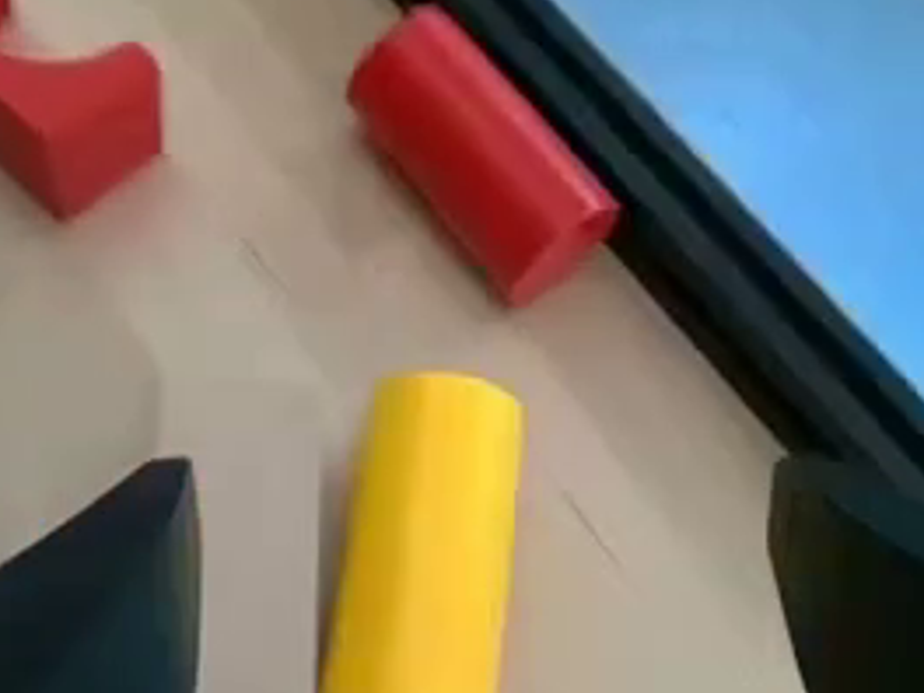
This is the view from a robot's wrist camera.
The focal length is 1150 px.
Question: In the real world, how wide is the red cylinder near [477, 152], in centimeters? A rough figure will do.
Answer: roughly 3 centimeters

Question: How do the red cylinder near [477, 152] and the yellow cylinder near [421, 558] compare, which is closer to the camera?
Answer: the yellow cylinder

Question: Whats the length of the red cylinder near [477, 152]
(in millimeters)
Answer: roughly 64 millimeters

